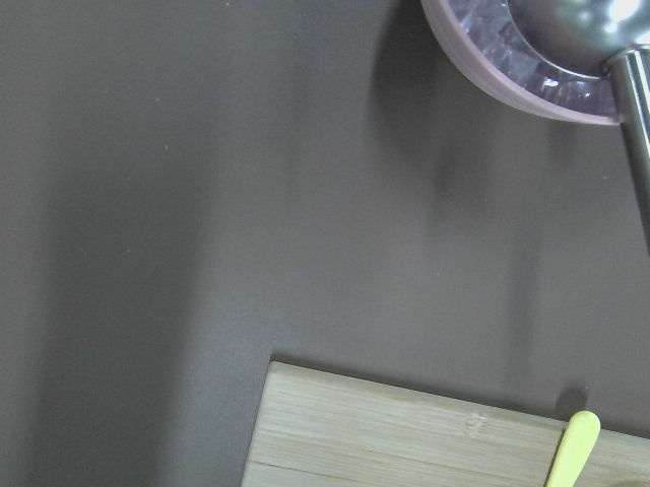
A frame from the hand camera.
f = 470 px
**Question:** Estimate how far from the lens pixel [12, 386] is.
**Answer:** 31.2 centimeters

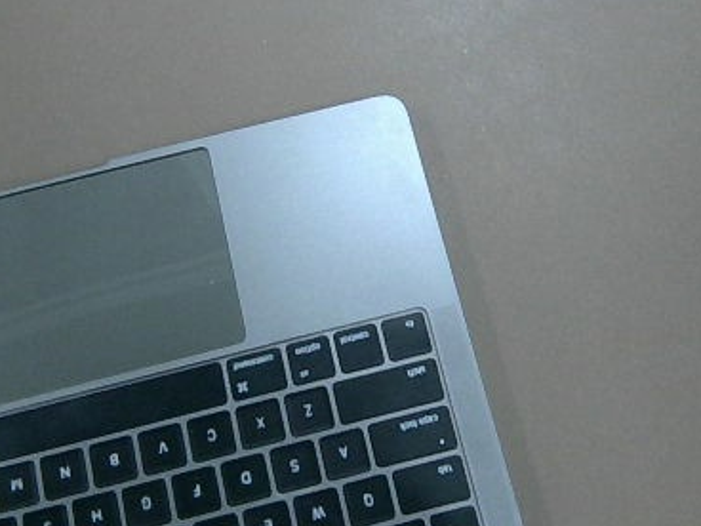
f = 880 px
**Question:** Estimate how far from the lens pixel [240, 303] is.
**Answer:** 35.0 centimeters

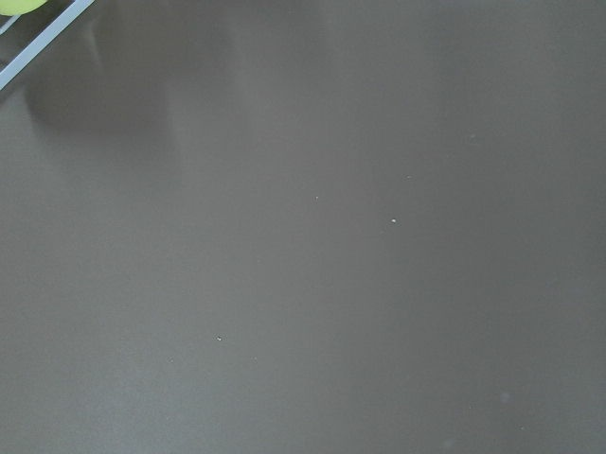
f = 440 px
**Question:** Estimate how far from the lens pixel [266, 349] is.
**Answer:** 38.1 centimeters

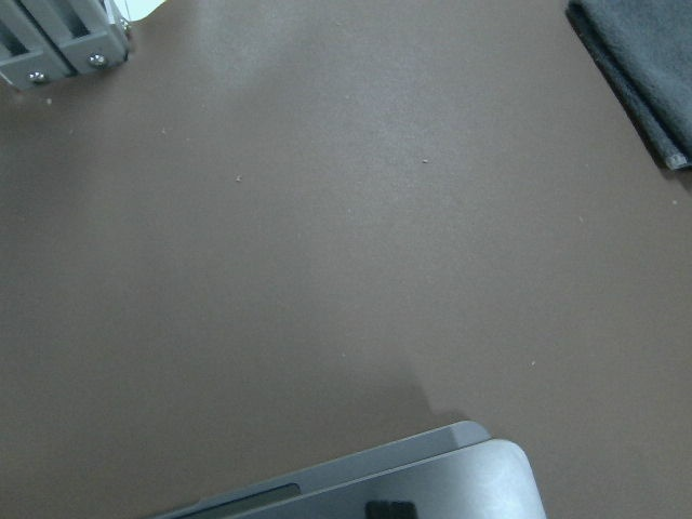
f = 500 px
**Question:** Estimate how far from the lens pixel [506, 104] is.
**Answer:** 27.7 centimeters

